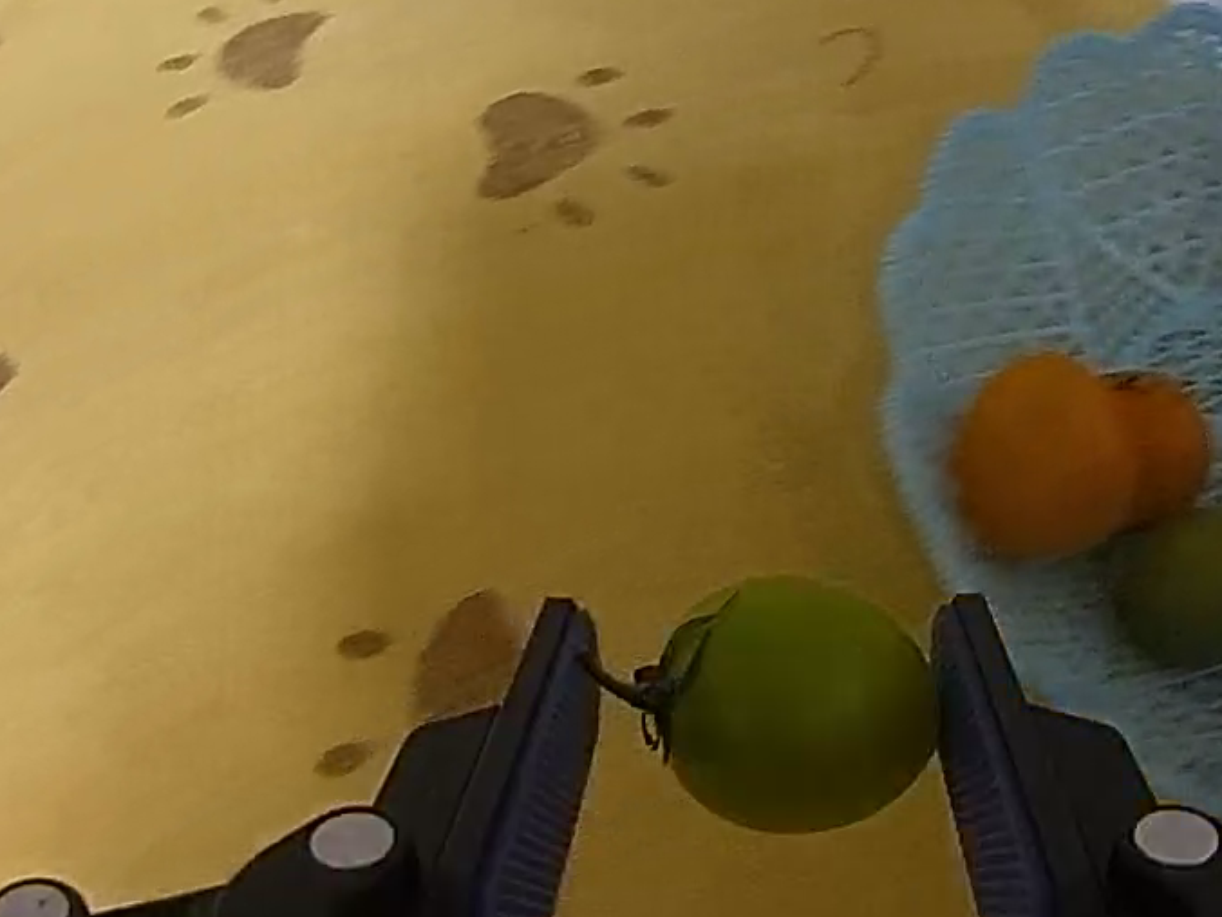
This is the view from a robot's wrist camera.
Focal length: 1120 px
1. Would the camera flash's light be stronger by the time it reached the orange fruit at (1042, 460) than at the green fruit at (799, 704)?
No
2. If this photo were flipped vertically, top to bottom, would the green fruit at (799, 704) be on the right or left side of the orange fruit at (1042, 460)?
Left
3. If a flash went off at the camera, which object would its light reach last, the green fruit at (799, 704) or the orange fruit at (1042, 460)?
The orange fruit
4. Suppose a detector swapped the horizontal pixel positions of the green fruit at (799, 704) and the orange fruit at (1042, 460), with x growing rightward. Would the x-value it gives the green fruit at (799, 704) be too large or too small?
Too large
